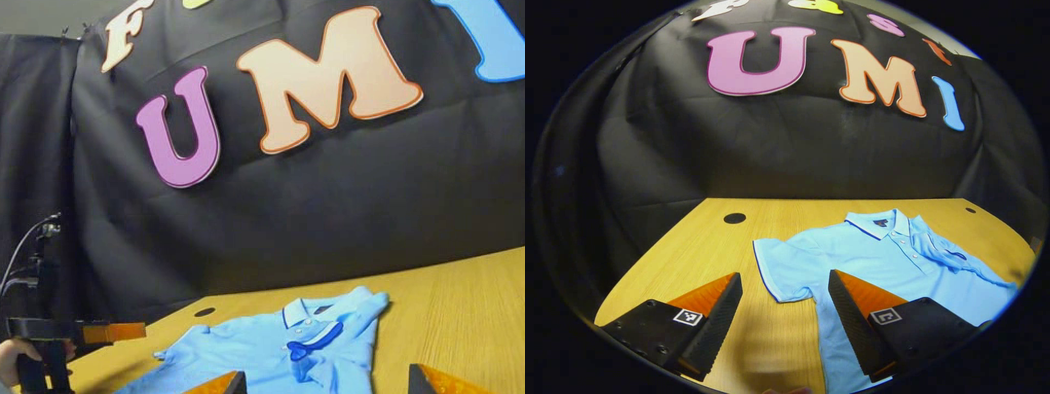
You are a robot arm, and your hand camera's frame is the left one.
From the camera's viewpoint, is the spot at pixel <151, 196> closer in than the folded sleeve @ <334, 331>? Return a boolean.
false
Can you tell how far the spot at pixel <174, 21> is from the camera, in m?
It's about 0.879 m away.
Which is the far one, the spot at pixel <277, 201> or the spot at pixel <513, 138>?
That would be the spot at pixel <277, 201>.
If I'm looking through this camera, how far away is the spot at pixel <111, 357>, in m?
Its depth is about 0.543 m.
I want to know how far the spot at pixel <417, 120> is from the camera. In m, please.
Approximately 0.570 m.
